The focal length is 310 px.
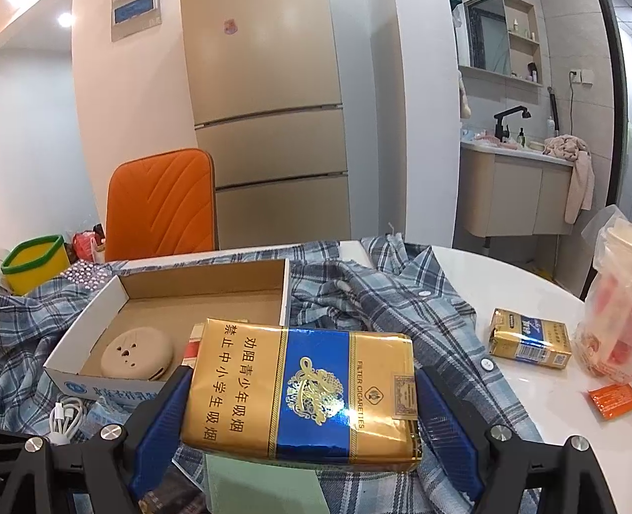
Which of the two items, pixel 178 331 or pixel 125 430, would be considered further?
pixel 178 331

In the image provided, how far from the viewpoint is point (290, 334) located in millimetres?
117

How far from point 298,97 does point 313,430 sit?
1.06m

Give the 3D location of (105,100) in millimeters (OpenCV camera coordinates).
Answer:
(-1175, -932, 1274)

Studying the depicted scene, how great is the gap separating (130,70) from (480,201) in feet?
6.26

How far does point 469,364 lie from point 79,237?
3.21m

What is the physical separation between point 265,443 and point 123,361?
0.776 feet

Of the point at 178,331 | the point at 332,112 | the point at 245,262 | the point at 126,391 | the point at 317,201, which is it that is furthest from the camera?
the point at 317,201

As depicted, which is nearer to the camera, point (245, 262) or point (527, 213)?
point (245, 262)

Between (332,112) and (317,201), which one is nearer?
(332,112)

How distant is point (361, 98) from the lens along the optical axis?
56.83 inches

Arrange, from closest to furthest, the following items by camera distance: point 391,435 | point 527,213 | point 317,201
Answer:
point 391,435, point 317,201, point 527,213

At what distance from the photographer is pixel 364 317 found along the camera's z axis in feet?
0.94

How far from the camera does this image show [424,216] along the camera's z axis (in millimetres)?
1245

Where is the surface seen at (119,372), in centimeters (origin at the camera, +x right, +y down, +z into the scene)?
(-18.5, 10.4, 22.9)

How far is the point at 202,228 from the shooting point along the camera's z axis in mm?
523

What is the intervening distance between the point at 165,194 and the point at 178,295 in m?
0.28

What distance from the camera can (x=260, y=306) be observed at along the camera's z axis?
34.3 cm

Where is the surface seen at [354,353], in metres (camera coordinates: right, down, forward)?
(0.015, 0.037, 0.114)

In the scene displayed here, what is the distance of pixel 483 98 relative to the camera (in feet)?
4.59

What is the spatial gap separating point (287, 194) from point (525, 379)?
99.3 centimetres

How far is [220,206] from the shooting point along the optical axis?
3.634 feet

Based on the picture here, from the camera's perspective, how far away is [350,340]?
118 millimetres
